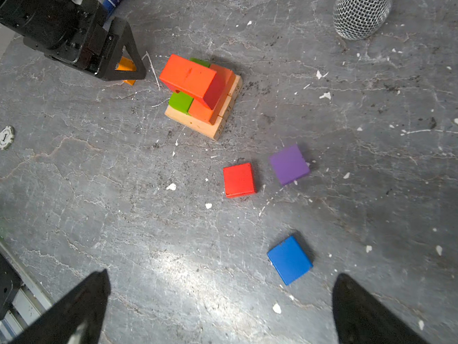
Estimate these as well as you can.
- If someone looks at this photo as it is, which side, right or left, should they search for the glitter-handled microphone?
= right
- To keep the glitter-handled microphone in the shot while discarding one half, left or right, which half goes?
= left
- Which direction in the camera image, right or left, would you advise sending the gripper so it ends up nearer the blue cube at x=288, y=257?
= right
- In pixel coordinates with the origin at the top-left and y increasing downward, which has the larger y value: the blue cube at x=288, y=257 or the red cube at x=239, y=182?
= the blue cube
